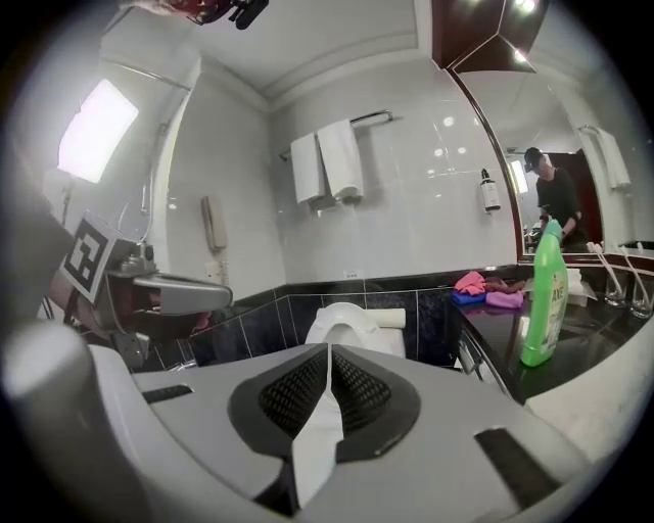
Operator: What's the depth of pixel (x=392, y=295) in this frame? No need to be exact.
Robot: around 641 mm
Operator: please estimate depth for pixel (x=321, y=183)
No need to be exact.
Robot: around 650 mm
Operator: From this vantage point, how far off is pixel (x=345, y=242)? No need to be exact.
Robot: around 704 mm
